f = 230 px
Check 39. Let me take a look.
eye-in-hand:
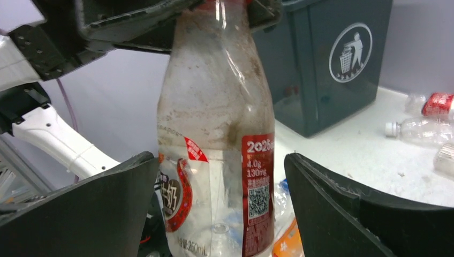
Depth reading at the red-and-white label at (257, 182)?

10.9 centimeters

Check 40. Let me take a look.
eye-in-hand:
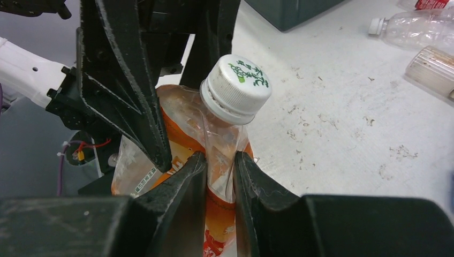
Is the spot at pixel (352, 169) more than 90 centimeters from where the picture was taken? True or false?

false

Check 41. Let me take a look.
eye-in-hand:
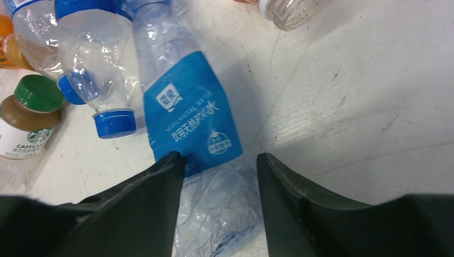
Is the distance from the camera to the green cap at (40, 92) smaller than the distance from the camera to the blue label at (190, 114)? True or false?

false

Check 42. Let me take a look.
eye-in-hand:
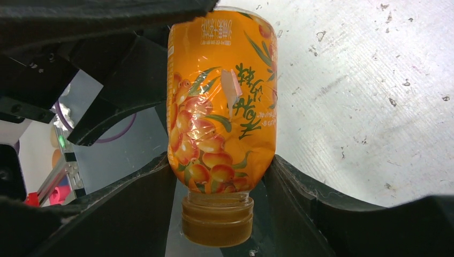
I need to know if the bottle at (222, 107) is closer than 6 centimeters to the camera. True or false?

false

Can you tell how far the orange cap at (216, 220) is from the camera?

10.7 centimeters

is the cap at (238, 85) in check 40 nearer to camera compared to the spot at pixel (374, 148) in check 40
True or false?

true

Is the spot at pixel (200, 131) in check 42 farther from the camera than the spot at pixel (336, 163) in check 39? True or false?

false

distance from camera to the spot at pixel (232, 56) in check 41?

16.7 centimeters

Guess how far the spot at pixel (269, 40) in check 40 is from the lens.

54.3 centimeters

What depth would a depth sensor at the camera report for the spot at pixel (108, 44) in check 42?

16.4 centimeters

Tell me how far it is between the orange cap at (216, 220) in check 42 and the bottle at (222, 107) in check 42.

5.2 centimeters

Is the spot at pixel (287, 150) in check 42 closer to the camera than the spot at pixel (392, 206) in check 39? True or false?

false

